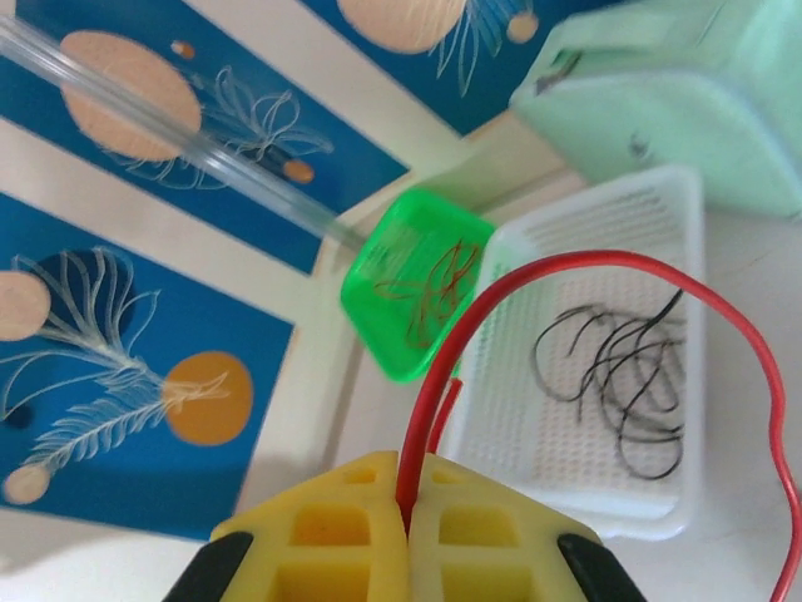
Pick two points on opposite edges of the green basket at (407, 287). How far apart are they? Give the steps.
Real size ≈ 26.3 cm
Edge pixels: (368, 348), (460, 208)
Size in the image = √((460 - 368)² + (348 - 208)²) = 168 px
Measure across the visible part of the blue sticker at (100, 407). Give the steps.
Real size ≈ 40.3 cm
Edge pixels: (66, 516), (146, 261)
Size in the image = √((146 - 66)² + (516 - 261)²) = 267 px
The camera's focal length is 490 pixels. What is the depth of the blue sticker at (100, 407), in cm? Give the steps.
Depth = focal length × real size / size in the image = 490 × 40.3 / 267 = 74.0 cm
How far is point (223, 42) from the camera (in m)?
0.71
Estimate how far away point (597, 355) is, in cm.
56.5
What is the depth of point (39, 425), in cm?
70.3
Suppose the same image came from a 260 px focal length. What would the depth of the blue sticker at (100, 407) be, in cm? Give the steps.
Depth = focal length × real size / size in the image = 260 × 40.3 / 267 = 39.2 cm
